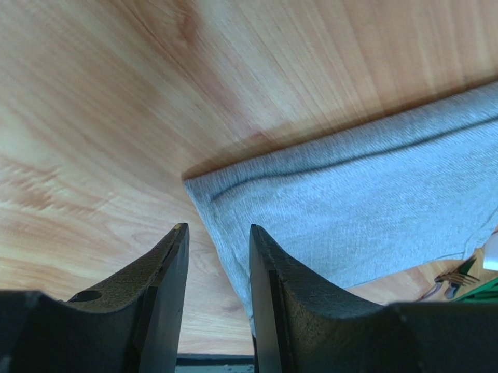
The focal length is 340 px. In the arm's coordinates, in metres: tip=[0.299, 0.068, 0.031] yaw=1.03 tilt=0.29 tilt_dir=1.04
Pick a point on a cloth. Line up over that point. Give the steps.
Cloth: pixel (378, 200)
Going straight down, the gripper lands at: (208, 201)
Gap right in the image: about 0.104 m
Gap up in the image: about -0.031 m
Image right, in the arm's axes = (cos(yaw), sin(yaw)) = (cos(1.03), sin(1.03)) = (0.515, 0.857)
Image up, in the arm's axes = (-sin(yaw), cos(yaw)) = (-0.857, 0.515)
Move = gap right * image right + gap up * image up = 0.104 * (0.515, 0.857) + (-0.031) * (-0.857, 0.515) = (0.080, 0.073) m
Goal = tip + move = (0.299, 0.068) + (0.080, 0.073) = (0.379, 0.141) m
Distance to move = sqrt(0.080^2 + 0.073^2) = 0.108 m
Lined up before the move (within 0.02 m)? 0.108 >= 0.02, so no
